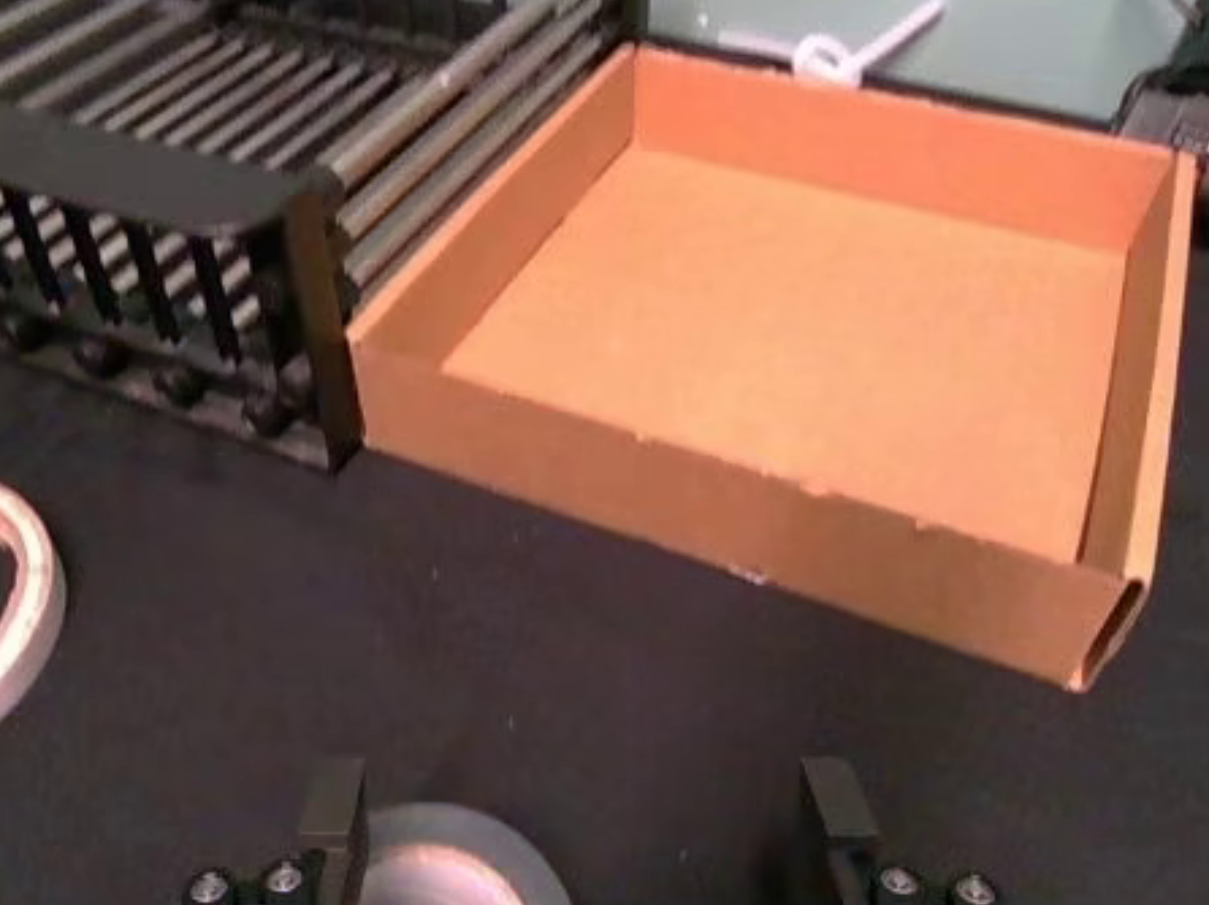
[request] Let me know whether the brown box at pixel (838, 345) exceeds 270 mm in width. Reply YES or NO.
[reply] NO
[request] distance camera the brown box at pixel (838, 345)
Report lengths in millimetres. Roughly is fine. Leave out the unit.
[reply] 337
